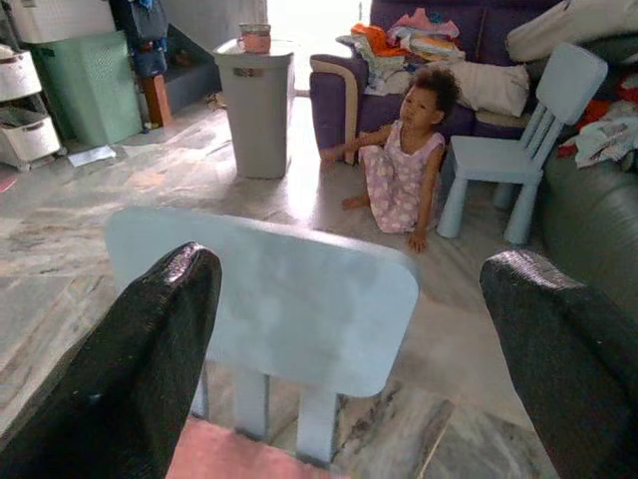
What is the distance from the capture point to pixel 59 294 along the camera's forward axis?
121.8 centimetres

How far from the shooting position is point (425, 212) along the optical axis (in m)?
1.393

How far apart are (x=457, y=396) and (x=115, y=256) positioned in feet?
2.716

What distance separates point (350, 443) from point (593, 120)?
3.626 ft

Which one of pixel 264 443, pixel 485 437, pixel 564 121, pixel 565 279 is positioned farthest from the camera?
pixel 564 121

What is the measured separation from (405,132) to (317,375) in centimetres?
108.4

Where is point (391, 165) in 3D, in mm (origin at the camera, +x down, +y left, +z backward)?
(-260, -249, -1443)

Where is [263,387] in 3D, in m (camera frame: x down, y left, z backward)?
(0.183, 0.071, -0.498)

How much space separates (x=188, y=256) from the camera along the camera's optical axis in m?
0.095

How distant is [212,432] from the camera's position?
20.26 inches

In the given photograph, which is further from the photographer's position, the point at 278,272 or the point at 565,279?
the point at 278,272

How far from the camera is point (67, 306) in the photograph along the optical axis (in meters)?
1.180

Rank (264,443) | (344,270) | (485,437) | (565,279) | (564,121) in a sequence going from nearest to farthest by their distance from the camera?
(565,279), (344,270), (264,443), (485,437), (564,121)

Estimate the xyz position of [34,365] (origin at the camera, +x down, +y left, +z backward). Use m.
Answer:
(0.320, 0.726, -1.022)

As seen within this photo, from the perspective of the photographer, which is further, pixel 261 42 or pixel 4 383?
pixel 261 42

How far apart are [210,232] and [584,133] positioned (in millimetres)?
1110

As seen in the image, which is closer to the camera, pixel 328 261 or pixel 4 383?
pixel 328 261

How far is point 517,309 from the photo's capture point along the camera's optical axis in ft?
0.280

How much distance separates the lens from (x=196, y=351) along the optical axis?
82mm

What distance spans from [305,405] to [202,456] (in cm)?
13.7

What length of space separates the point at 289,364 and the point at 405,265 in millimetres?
180

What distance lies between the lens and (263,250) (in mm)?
412

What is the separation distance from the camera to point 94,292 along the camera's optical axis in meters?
1.225
